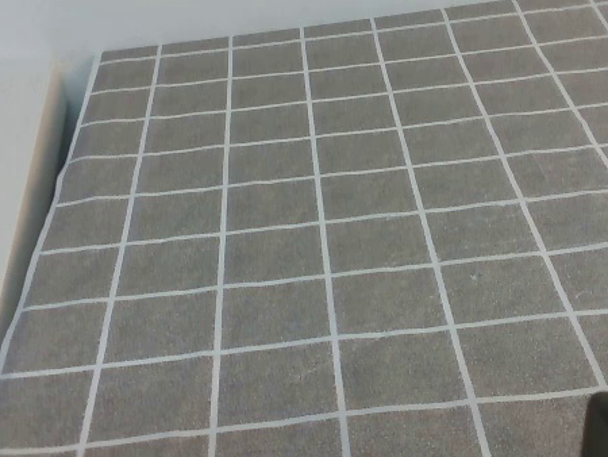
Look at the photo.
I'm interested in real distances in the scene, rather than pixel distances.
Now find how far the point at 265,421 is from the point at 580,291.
~0.149 meters
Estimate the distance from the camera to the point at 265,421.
~0.318 meters
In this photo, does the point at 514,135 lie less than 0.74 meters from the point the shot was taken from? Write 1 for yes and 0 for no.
1
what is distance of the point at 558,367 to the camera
~0.324 meters
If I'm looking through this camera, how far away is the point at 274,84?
~0.526 meters
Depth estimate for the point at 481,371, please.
~0.326 meters
